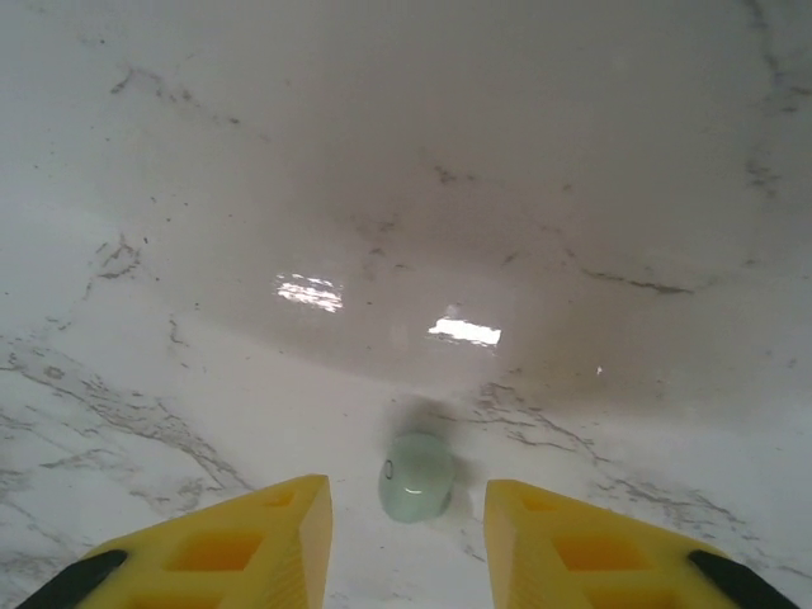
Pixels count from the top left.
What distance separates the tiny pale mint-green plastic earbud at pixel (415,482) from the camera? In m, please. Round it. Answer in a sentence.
That's 0.11 meters.

